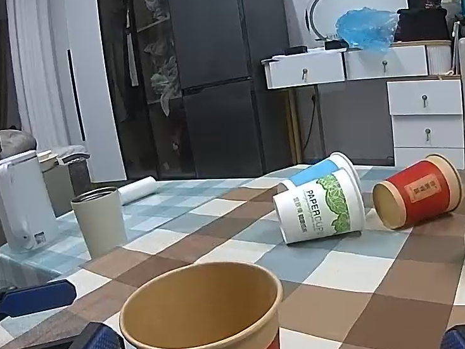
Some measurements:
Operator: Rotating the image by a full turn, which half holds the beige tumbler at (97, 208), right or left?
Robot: left
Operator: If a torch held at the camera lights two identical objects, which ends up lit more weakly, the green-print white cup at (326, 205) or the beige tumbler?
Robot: the beige tumbler
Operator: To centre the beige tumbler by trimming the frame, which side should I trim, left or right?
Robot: right
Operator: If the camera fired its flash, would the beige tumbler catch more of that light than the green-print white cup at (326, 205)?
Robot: no
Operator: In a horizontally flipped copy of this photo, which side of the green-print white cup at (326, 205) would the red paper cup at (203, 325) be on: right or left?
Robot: right
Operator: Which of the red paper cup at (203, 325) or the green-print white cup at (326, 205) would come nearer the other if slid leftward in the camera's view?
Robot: the green-print white cup
